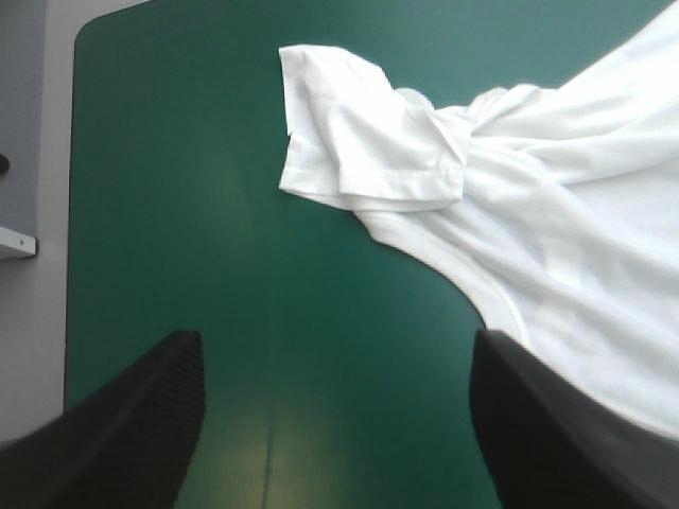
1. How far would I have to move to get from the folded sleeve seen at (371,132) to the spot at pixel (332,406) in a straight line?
22.7 centimeters
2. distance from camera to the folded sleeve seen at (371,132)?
44.7 centimeters
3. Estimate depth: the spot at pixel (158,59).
56.5 centimeters
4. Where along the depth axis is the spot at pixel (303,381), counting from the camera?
41.9 centimeters
